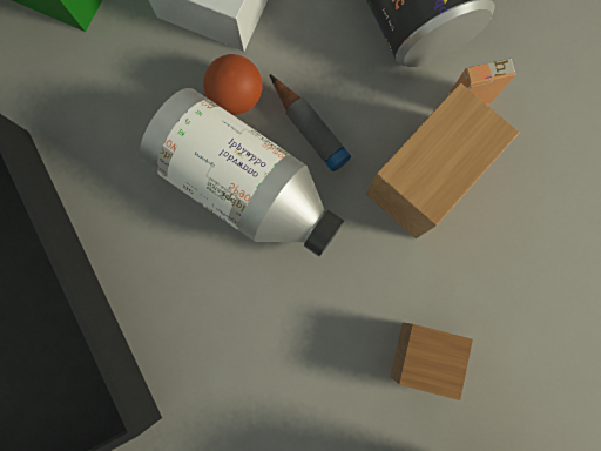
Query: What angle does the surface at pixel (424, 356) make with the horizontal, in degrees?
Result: 0
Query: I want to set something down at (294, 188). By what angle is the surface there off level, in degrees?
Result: 39
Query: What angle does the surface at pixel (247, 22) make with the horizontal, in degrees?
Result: 90
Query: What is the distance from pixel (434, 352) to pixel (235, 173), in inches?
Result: 6.7
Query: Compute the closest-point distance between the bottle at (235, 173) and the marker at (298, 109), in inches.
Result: 0.8
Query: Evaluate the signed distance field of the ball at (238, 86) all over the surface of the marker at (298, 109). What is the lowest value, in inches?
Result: 0.4
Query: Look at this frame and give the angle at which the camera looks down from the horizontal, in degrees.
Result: 81
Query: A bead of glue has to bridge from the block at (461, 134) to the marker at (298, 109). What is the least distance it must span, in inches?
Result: 1.0
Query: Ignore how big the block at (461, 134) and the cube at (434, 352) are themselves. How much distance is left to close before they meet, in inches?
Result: 2.4
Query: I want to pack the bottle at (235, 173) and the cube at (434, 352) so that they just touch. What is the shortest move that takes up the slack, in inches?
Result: 2.9
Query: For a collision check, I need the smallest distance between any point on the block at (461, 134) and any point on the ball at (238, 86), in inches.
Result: 4.0
